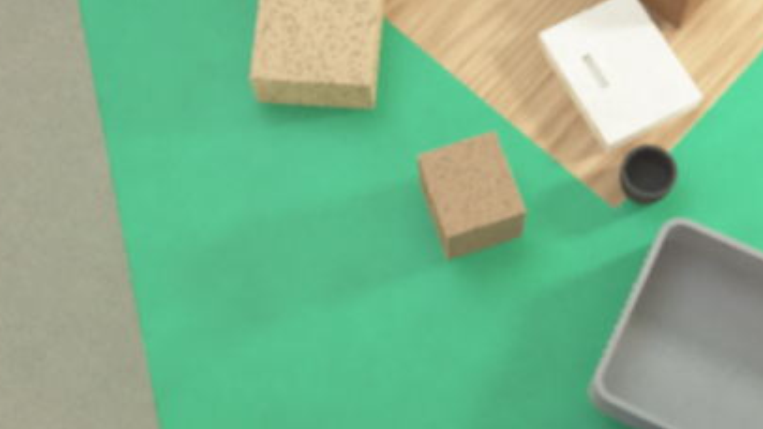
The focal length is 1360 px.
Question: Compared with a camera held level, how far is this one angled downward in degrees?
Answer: 73°.

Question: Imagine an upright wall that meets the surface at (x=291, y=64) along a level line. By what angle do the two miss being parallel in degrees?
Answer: 90°.

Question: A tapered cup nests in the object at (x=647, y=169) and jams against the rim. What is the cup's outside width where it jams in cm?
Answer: 3.4 centimetres.

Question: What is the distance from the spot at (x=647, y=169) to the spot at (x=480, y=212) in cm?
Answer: 14.4 centimetres.

